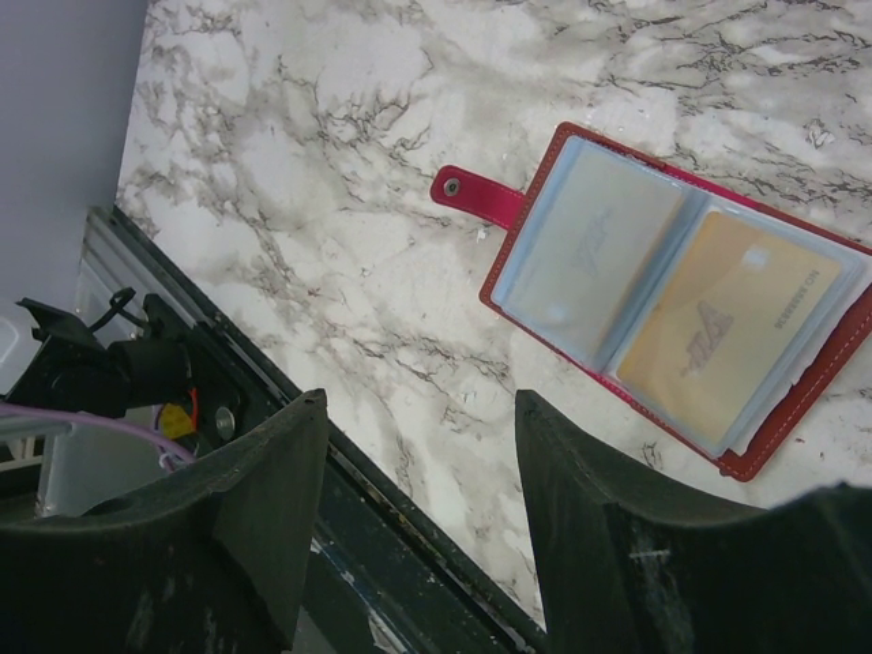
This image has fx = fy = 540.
Query: from the fingertips to the tan credit card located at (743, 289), what's the x, y, z offset in cm? axes are x right, y down, z forward.
Result: 12.9, -3.6, 6.6
